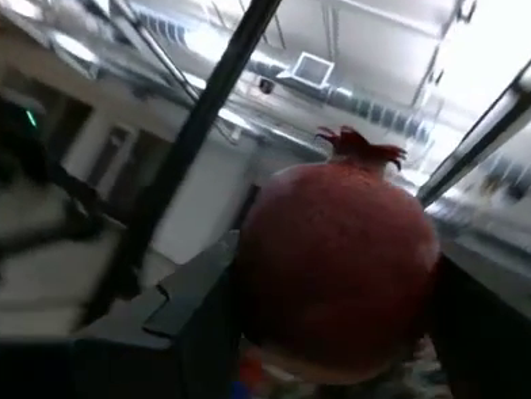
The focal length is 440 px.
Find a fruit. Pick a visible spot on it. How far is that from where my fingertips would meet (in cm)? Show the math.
Where the fingertips would meet: at (327, 246), depth ≈ 10.9 cm
Fruit: at (339, 249), depth ≈ 7.9 cm
Ahead = object depth - fingertip depth = 7.9 - 10.9 = -3.0 cm
Right of the fingertips ≈ -0.1 cm
Down from the fingertips ≈ -0.5 cm
Total distance = √(ahead² + right² + down²) = √((-3.0)² + (-0.1)² + (-0.5)²) = 3.0 cm
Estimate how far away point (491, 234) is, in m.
4.12
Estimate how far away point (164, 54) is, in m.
4.15
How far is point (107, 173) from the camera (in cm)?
465.9
